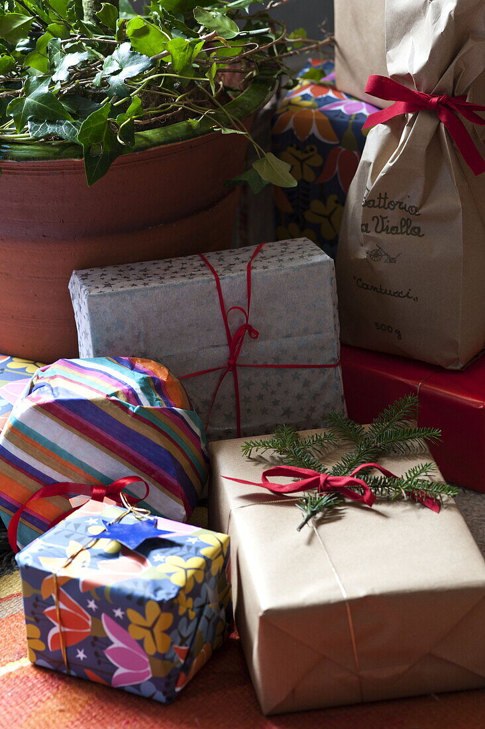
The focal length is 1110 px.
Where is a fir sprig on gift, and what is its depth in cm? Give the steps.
Location: (360, 453)
Opposite edges: (244, 453), (433, 464)
Apparent size = √((433 − 244)² + (464 − 453)²) = 189 px
True size ≈ 16.6 cm
Distance = focal length × true size ÷ apparent size = 1110 × 16.6 ÷ 189 = 97.5 cm
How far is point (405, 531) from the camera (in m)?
0.88
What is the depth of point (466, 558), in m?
0.85
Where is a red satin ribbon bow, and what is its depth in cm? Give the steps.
Location: (328, 483)
Opposite edges: (222, 476), (438, 504)
Apparent size = √((438 − 222)² + (504 − 476)²) = 218 px
True size ≈ 17.8 cm
Distance = focal length × true size ÷ apparent size = 1110 × 17.8 ÷ 218 = 90.6 cm
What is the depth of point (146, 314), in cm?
102.9
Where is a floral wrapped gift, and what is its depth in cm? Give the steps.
Location: (125, 598)
Opposite edges: (22, 584), (230, 614)
Apparent size = √((230 − 22)² + (614 − 584)²) = 210 px
True size ≈ 16.0 cm
Distance = focal length × true size ÷ apparent size = 1110 × 16.0 ÷ 210 = 84.6 cm
